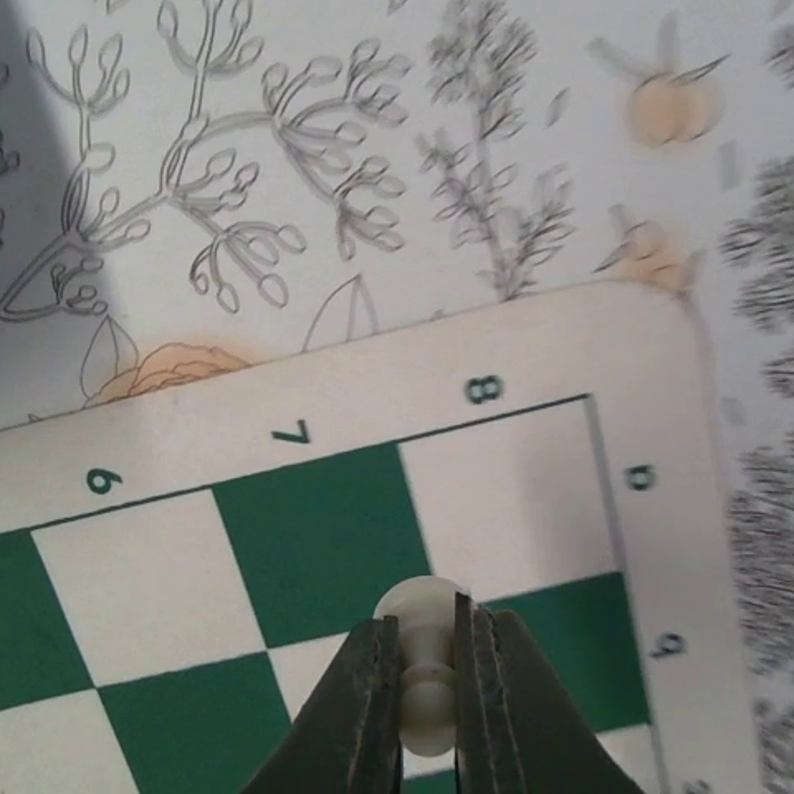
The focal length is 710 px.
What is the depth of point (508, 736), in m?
0.062
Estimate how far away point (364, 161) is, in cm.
12.4
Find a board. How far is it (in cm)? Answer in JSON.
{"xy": [43, 611], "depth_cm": 14.2}
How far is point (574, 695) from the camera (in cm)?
14.9
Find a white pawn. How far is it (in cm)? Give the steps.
Position in the image: (419, 602)
Edges: (413, 751), (417, 577)
Size in pixels = sqrt((417 - 413)^2 + (751 - 577)^2) = 174 px
Physical size: about 2.3 cm
Distance from the camera = focal length * physical size / size in pixels = 710 * 2.3 / 174 = 9.4 cm
